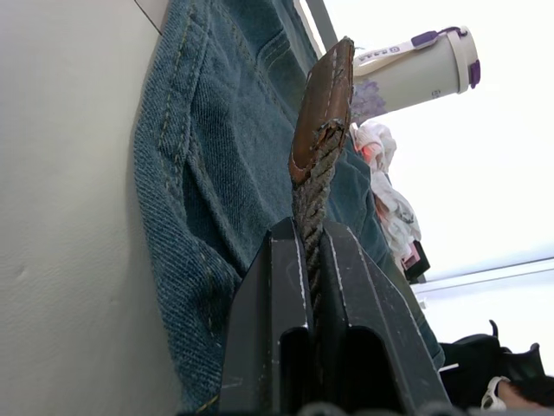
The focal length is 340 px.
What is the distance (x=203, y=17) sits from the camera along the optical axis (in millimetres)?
151

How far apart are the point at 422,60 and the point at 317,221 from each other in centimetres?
43.3

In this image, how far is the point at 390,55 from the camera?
1.455ft

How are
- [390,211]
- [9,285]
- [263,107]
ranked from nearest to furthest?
[9,285]
[263,107]
[390,211]

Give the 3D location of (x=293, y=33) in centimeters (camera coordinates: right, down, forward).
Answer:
(1.8, -18.4, 35.4)

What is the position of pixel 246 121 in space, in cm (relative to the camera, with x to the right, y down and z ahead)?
(-1.5, -4.2, 16.6)

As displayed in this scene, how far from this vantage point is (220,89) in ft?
0.45

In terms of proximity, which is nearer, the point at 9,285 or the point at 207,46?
the point at 9,285

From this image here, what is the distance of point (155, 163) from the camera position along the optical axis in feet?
0.33

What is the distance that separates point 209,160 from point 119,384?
0.08 m

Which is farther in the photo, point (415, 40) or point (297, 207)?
point (415, 40)

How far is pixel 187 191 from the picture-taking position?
0.11 metres

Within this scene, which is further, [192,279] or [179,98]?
[179,98]

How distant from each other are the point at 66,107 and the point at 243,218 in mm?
68

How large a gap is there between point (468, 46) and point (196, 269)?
47.8cm

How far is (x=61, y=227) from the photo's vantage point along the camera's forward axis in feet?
0.25

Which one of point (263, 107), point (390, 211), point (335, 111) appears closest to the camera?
point (335, 111)

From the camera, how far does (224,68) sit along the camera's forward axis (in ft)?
0.49

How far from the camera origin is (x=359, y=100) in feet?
1.52

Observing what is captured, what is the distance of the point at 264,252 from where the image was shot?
8.1cm

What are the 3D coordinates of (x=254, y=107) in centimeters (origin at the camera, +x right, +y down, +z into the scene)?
(-1.2, -5.4, 18.3)

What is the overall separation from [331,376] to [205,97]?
10.7 cm

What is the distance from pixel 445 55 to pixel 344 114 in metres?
0.42
